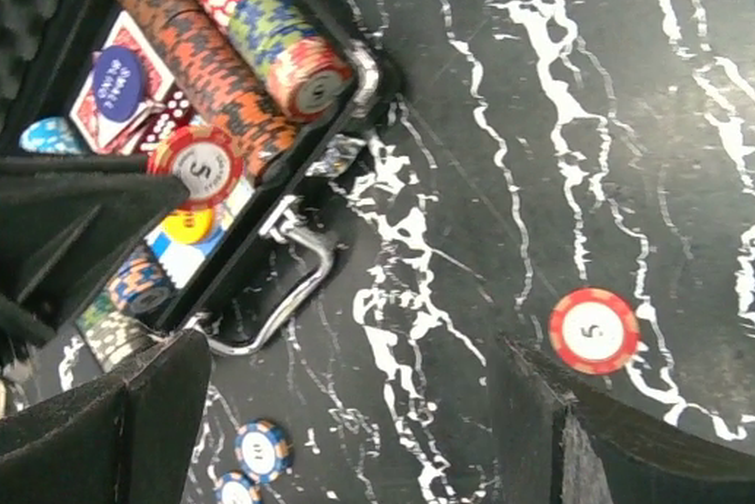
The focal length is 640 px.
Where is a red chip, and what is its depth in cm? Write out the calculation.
Pixel: (592, 329)
Edge pixels: (549, 331), (638, 331)
Apparent size = 638 - 549 = 89 px
Real size: about 3.9 cm
Distance from the camera = focal length * real size / apparent size = 640 * 3.9 / 89 = 28.0 cm
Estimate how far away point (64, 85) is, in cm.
43.4
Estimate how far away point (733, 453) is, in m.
0.079
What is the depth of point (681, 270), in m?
0.268
